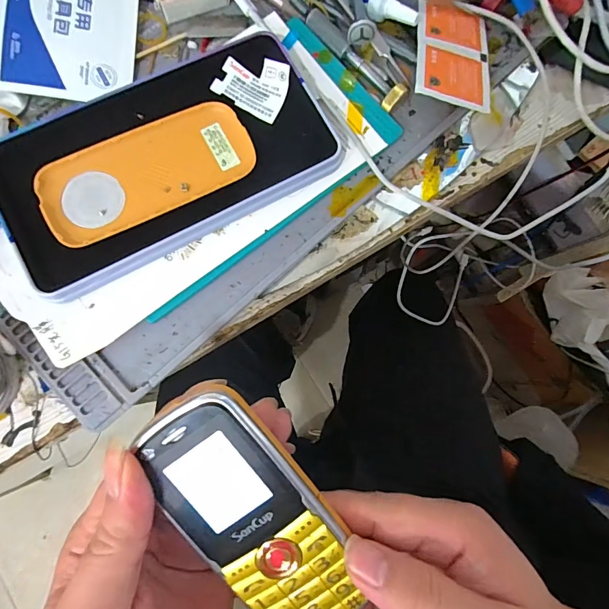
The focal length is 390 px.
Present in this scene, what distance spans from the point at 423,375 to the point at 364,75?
1.273 feet

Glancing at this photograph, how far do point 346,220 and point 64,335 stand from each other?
6.93 inches

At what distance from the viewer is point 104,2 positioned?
0.810 ft

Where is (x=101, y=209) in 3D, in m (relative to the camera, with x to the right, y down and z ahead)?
(-0.114, -0.053, 0.215)

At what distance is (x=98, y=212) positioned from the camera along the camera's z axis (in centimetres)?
21.6

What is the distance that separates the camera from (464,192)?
0.257m

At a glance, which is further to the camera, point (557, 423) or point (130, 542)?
point (557, 423)

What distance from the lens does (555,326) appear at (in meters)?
0.714

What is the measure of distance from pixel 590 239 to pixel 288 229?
14.94 inches

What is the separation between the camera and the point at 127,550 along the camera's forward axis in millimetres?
141

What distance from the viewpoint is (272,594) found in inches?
6.51

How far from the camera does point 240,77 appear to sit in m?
0.235

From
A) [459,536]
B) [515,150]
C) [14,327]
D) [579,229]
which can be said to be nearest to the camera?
[459,536]

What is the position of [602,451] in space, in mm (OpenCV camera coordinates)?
(579, 285, 758)

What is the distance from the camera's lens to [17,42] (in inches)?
9.16

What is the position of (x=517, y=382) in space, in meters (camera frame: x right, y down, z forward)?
(0.471, 0.172, 0.859)

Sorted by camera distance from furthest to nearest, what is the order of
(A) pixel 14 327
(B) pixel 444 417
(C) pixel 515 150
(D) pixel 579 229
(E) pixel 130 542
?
(B) pixel 444 417, (D) pixel 579 229, (C) pixel 515 150, (A) pixel 14 327, (E) pixel 130 542

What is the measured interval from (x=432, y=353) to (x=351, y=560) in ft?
1.303

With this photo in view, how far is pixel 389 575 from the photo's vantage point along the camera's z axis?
0.513 ft

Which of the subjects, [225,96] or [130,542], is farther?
[225,96]

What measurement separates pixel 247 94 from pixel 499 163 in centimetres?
17.3

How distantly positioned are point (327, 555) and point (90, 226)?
0.663 ft

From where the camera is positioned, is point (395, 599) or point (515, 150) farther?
point (515, 150)
